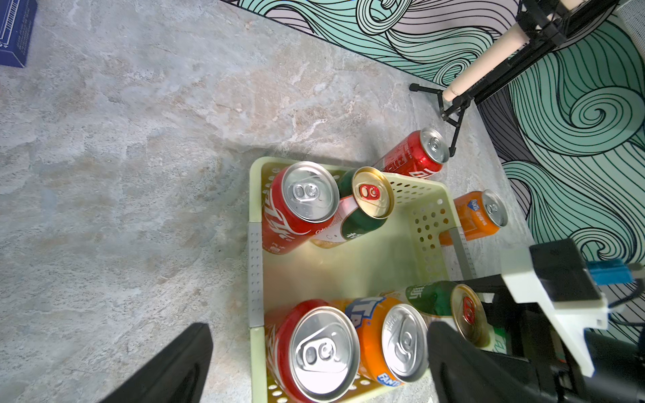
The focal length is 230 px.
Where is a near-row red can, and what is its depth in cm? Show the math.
Position in the image: (312, 338)
Edge pixels: (266, 353), (360, 348)
Span in pixels = sqrt((360 - 266)^2 + (353 - 348)^2) = 94 px
Physical span: about 6.8 cm
Distance from the camera = focal length * physical span / span in pixels = 230 * 6.8 / 94 = 16.6 cm
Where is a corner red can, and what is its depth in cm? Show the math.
Position in the image: (301, 202)
Edge pixels: (275, 177), (313, 236)
Span in pixels = sqrt((313 - 275)^2 + (236 - 177)^2) = 70 px
Physical span: about 5.7 cm
Distance from the camera = focal length * physical span / span in pixels = 230 * 5.7 / 70 = 18.7 cm
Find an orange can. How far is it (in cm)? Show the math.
Position in the image: (480, 206)
Edge pixels: (459, 220), (504, 206)
Span in pixels = sqrt((504 - 459)^2 + (220 - 206)^2) = 47 px
Physical span: about 7.0 cm
Distance from the camera = focal length * physical span / span in pixels = 230 * 7.0 / 47 = 34.3 cm
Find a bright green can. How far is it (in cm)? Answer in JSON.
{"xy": [366, 206], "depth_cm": 21.8}
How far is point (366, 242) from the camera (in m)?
0.34
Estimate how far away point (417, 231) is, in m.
0.38
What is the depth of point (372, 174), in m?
0.24
